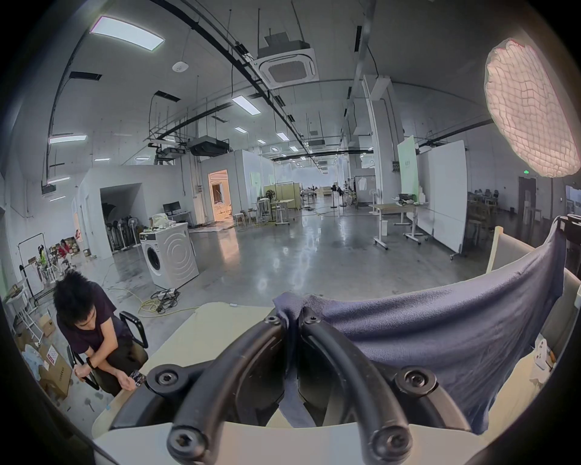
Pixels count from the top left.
Q: Estimate how far pixel (x=192, y=196) lies from pixel (x=397, y=237) in the physical scene. Answer in meters.
A: 7.24m.
Q: Depth estimate for the washing machine at (x=170, y=258), please. Answer in meters.
A: 1.91m.
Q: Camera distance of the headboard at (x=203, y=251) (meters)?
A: I can't see the headboard here.
